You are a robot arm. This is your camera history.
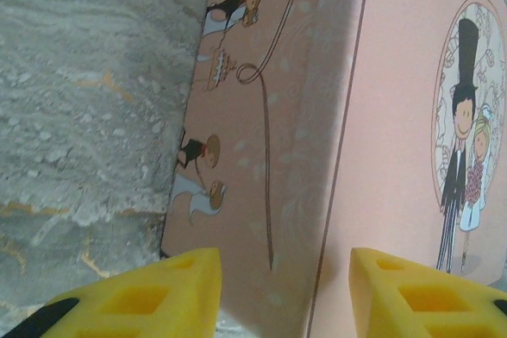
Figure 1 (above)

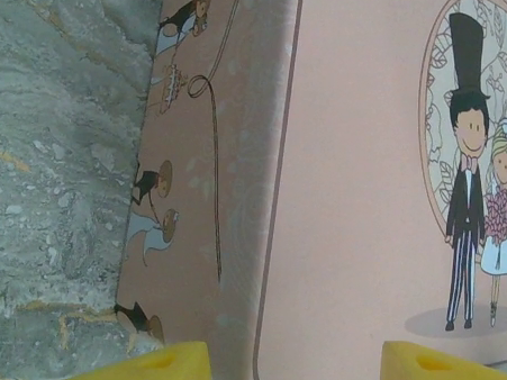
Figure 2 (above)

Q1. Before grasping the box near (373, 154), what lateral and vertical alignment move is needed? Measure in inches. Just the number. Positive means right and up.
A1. (+0.9, +1.1)

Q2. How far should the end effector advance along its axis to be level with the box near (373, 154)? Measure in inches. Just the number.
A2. 2.2

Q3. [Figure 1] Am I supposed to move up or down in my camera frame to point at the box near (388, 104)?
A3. up

